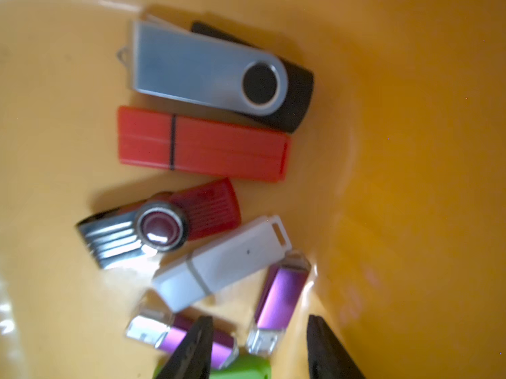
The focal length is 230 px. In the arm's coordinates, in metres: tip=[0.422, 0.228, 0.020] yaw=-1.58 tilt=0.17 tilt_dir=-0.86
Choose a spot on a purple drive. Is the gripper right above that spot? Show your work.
Purple drive: at (172, 335)
Where the gripper would land: (251, 305)
Offset right in the image: about -0.035 m
Offset up in the image: about -0.005 m
Image right, in the arm's axes = (cos(yaw), sin(yaw)) = (cos(-1.58), sin(-1.58)) = (-0.009, -1.000)
Image up, in the arm's axes = (-sin(yaw), cos(yaw)) = (1.000, -0.009)
Move = offset right * image right + offset up * image up = -0.035 * (-0.009, -1.000) + (-0.005) * (1.000, -0.009) = (-0.005, 0.035) m
Goal = tip + move = (0.422, 0.228) + (-0.005, 0.035) = (0.417, 0.263) m
Distance to move = sqrt((-0.005)^2 + 0.035^2) = 0.035 m
Lined up (within 0.02 m)? 0.035 >= 0.02, so no
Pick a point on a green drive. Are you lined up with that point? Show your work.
Green drive: at (238, 378)
Where the gripper would land: (251, 305)
Offset right in the image: about -0.008 m
Offset up in the image: about -0.037 m
Image right, in the arm's axes = (cos(yaw), sin(yaw)) = (cos(-1.58), sin(-1.58)) = (-0.009, -1.000)
Image up, in the arm's axes = (-sin(yaw), cos(yaw)) = (1.000, -0.009)
Move = offset right * image right + offset up * image up = -0.008 * (-0.009, -1.000) + (-0.037) * (1.000, -0.009) = (-0.037, 0.008) m
Goal = tip + move = (0.422, 0.228) + (-0.037, 0.008) = (0.385, 0.236) m
Distance to move = sqrt((-0.037)^2 + 0.008^2) = 0.038 m
Lined up (within 0.02 m)? 0.038 >= 0.02, so no
